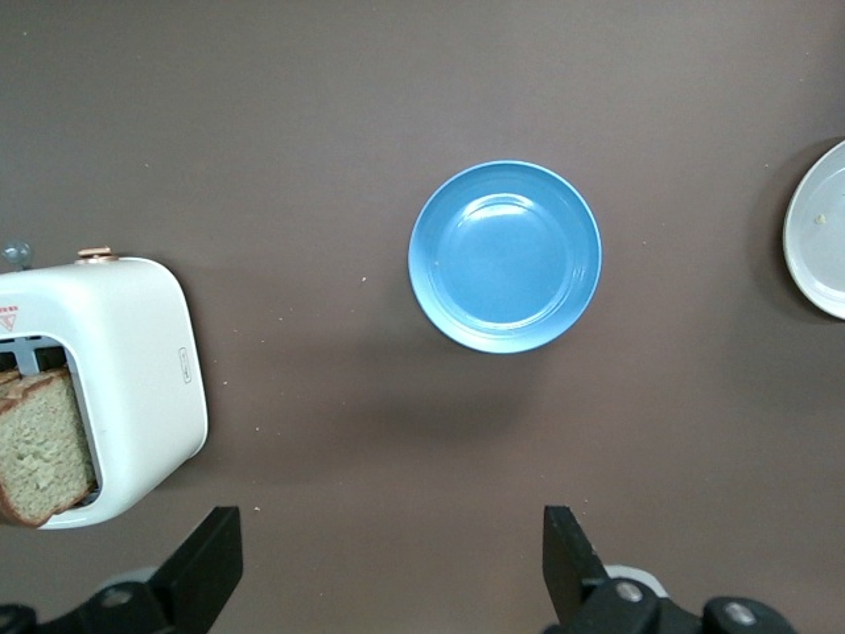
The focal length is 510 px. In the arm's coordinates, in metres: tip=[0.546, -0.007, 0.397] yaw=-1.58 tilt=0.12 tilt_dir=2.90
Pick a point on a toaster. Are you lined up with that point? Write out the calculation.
Toaster: pixel (107, 316)
Going straight down, the gripper lands at: (427, 307)
Gap right in the image ≈ -0.264 m
Gap up in the image ≈ 0.019 m
Image right, in the arm's axes = (cos(yaw), sin(yaw)) = (cos(-1.58), sin(-1.58)) = (-0.009, -1.000)
Image up, in the arm's axes = (-sin(yaw), cos(yaw)) = (1.000, -0.009)
Move = gap right · image right + gap up · image up = -0.264 · (-0.009, -1.000) + 0.019 · (1.000, -0.009) = (0.021, 0.264) m
Target = tip + move = (0.546, -0.007) + (0.021, 0.264) = (0.567, 0.257) m
Length of the move = √(0.021² + 0.264²) = 0.265 m
Lined up (within 0.02 m)? 0.265 ≥ 0.02, so no
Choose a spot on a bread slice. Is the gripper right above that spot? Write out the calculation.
Bread slice: pixel (45, 456)
Going straight down, the gripper lands at: (427, 307)
Gap right in the image ≈ -0.296 m
Gap up in the image ≈ -0.083 m
Image right, in the arm's axes = (cos(yaw), sin(yaw)) = (cos(-1.58), sin(-1.58)) = (-0.009, -1.000)
Image up, in the arm's axes = (-sin(yaw), cos(yaw)) = (1.000, -0.009)
Move = gap right · image right + gap up · image up = -0.296 · (-0.009, -1.000) + (-0.083) · (1.000, -0.009) = (-0.080, 0.297) m
Target = tip + move = (0.546, -0.007) + (-0.080, 0.297) = (0.466, 0.290) m
Length of the move = √((-0.080)² + 0.297²) = 0.308 m
Lined up (within 0.02 m)? 0.308 ≥ 0.02, so no
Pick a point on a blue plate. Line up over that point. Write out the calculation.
Blue plate: pixel (506, 243)
Going straight down, the gripper lands at: (427, 307)
Gap right in the image ≈ 0.085 m
Gap up in the image ≈ 0.064 m
Image right, in the arm's axes = (cos(yaw), sin(yaw)) = (cos(-1.58), sin(-1.58)) = (-0.009, -1.000)
Image up, in the arm's axes = (-sin(yaw), cos(yaw)) = (1.000, -0.009)
Move = gap right · image right + gap up · image up = 0.085 · (-0.009, -1.000) + 0.064 · (1.000, -0.009) = (0.063, -0.086) m
Target = tip + move = (0.546, -0.007) + (0.063, -0.086) = (0.609, -0.093) m
Length of the move = √(0.063² + (-0.086)²) = 0.107 m
Lined up before the move (within 0.02 m)? 0.107 ≥ 0.02, so no
